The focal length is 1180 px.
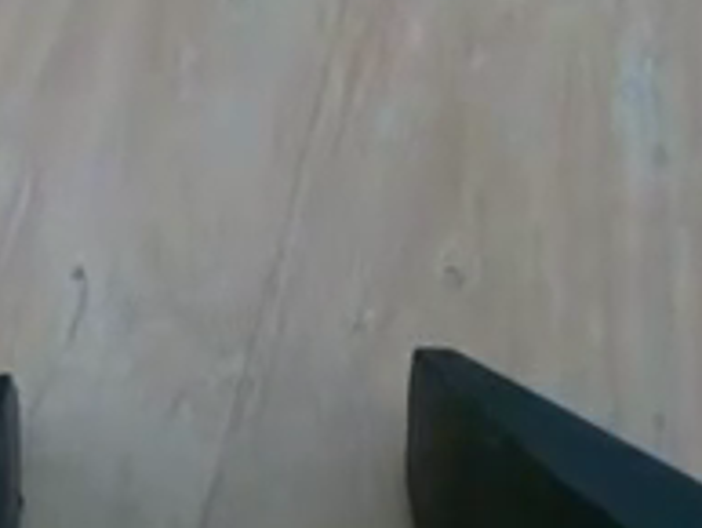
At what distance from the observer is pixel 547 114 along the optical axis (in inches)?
5.61

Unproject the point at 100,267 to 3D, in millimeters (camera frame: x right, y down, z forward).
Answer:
(-26, 0, 118)

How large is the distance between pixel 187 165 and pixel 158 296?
17 millimetres

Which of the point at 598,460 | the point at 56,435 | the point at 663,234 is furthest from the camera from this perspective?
the point at 663,234

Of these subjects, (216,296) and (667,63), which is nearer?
(216,296)

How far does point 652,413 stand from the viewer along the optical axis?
0.123 m

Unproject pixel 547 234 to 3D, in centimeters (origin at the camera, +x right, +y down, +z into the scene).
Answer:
(2.0, -0.3, 13.3)

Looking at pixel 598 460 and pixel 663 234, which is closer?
pixel 598 460

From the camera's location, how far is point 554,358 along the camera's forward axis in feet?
0.408

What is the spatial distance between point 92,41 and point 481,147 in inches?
1.81

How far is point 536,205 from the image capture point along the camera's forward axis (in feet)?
0.443

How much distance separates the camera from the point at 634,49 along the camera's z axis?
5.95 inches

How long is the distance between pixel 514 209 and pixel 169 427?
4.7 cm

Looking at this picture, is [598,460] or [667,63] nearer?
[598,460]

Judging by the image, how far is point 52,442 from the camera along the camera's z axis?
107 mm

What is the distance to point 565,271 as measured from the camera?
131mm

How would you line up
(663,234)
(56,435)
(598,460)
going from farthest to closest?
(663,234) → (56,435) → (598,460)

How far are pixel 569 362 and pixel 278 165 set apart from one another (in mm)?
36

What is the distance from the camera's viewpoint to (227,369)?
4.53 inches

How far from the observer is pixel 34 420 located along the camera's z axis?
108 mm

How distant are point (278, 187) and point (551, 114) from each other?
0.035 meters

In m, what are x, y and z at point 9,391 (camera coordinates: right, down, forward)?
(-0.028, 0.011, 0.094)
